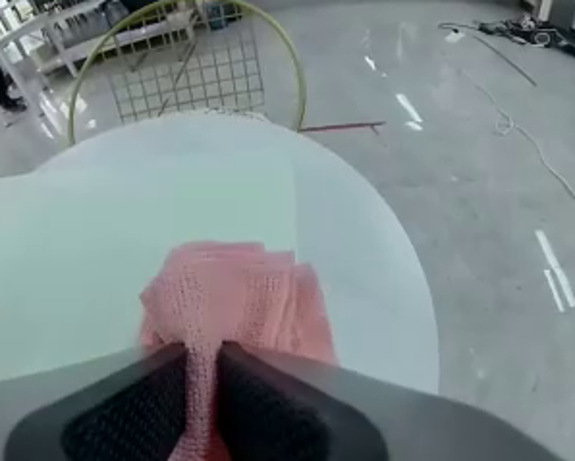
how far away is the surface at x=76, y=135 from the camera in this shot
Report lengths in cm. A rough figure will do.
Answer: It's about 157 centimeters away.
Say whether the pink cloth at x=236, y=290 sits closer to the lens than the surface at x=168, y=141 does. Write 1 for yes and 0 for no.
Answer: 1
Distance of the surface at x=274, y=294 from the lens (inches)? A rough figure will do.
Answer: Maybe 5 inches.
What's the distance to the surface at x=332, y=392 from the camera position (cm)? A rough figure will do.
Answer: I'd estimate 8 centimeters.
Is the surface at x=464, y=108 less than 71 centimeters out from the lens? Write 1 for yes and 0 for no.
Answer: 0
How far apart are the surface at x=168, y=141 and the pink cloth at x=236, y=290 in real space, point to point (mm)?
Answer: Roughly 256 millimeters in a straight line.
